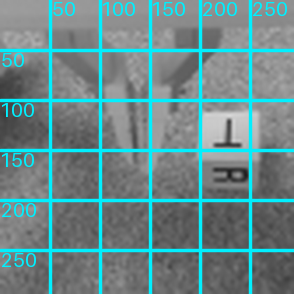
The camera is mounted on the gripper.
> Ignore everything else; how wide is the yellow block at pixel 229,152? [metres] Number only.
0.034
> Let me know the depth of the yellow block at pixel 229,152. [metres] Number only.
0.202
